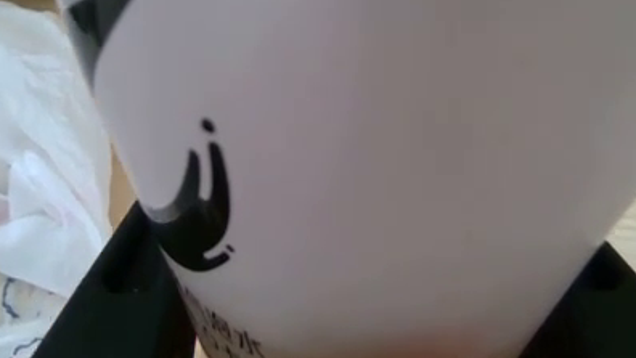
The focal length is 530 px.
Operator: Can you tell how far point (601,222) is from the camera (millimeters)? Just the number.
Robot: 65
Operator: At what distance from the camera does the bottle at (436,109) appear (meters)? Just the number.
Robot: 0.049
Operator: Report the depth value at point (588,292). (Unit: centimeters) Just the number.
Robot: 8.1
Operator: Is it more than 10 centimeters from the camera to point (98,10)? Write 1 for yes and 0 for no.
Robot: 0
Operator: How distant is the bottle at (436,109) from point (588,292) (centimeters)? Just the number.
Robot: 5.0
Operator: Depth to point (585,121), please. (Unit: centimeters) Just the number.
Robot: 5.1
